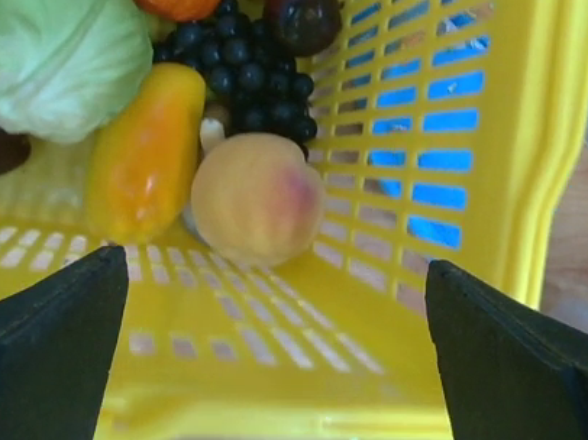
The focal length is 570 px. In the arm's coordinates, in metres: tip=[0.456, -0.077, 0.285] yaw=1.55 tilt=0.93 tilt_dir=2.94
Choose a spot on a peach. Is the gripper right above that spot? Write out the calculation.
Peach: at (257, 194)
Spot straight below the gripper: (200, 234)
Error right in the picture ≈ 0.026 m
Error up in the picture ≈ 0.024 m
Picture right, in the arm's axes = (cos(yaw), sin(yaw)) = (cos(1.55), sin(1.55)) = (0.021, 1.000)
Picture up, in the arm's axes = (-sin(yaw), cos(yaw)) = (-1.000, 0.021)
Move = error right × picture right + error up × picture up = 0.026 × (0.021, 1.000) + 0.024 × (-1.000, 0.021) = (-0.023, 0.027) m
New position = tip + move = (0.456, -0.077) + (-0.023, 0.027) = (0.433, -0.050) m
Length of the move = √((-0.023)² + 0.027²) = 0.035 m
Lined up (within 0.02 m)? 0.035 ≥ 0.02, so no
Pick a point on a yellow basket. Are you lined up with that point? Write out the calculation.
Yellow basket: at (456, 78)
Spot straight below the gripper: (200, 234)
Error right in the picture ≈ 0.097 m
Error up in the picture ≈ 0.074 m
Picture right, in the arm's axes = (cos(yaw), sin(yaw)) = (cos(1.55), sin(1.55)) = (0.021, 1.000)
Picture up, in the arm's axes = (-sin(yaw), cos(yaw)) = (-1.000, 0.021)
Move = error right × picture right + error up × picture up = 0.097 × (0.021, 1.000) + 0.074 × (-1.000, 0.021) = (-0.072, 0.099) m
New position = tip + move = (0.456, -0.077) + (-0.072, 0.099) = (0.384, 0.022) m
Length of the move = √((-0.072)² + 0.099²) = 0.122 m
Lined up (within 0.02 m)? 0.122 ≥ 0.02, so no
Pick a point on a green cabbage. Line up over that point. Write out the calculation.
Green cabbage: at (51, 47)
Spot straight below the gripper: (200, 234)
Error right in the picture ≈ -0.079 m
Error up in the picture ≈ 0.089 m
Picture right, in the arm's axes = (cos(yaw), sin(yaw)) = (cos(1.55), sin(1.55)) = (0.021, 1.000)
Picture up, in the arm's axes = (-sin(yaw), cos(yaw)) = (-1.000, 0.021)
Move = error right × picture right + error up × picture up = -0.079 × (0.021, 1.000) + 0.089 × (-1.000, 0.021) = (-0.091, -0.077) m
New position = tip + move = (0.456, -0.077) + (-0.091, -0.077) = (0.365, -0.154) m
Length of the move = √((-0.091)² + (-0.077)²) = 0.119 m
Lined up already (within 0.02 m)? 0.119 ≥ 0.02, so no
